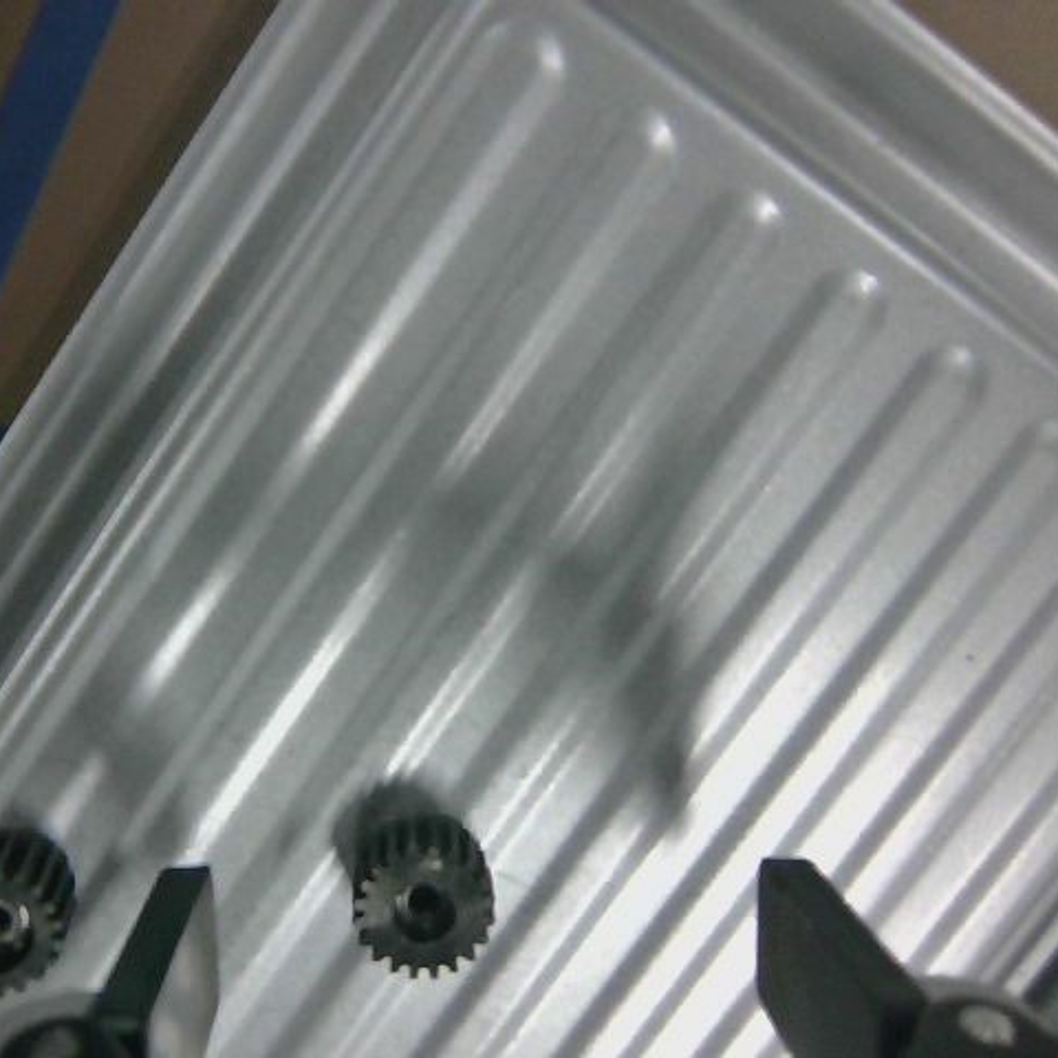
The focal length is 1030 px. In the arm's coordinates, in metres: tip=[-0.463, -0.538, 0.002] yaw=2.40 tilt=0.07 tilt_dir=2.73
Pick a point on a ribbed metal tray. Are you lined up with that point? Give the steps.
Ribbed metal tray: at (688, 331)
Spot straight below the gripper: (481, 898)
Error right in the image ~ 0.032 m
Error up in the image ~ 0.086 m
Image right, in the arm's axes = (cos(yaw), sin(yaw)) = (cos(2.40), sin(2.40)) = (-0.737, 0.675)
Image up, in the arm's axes = (-sin(yaw), cos(yaw)) = (-0.675, -0.737)
Move = error right * image right + error up * image up = 0.032 * (-0.737, 0.675) + 0.086 * (-0.675, -0.737) = (-0.082, -0.042) m
New position = tip + move = (-0.463, -0.538) + (-0.082, -0.042) = (-0.545, -0.580) m
Length of the move = sqrt((-0.082)**2 + (-0.042)**2) = 0.092 m
Lined up (within 0.02 m)? 0.092 >= 0.02, so no
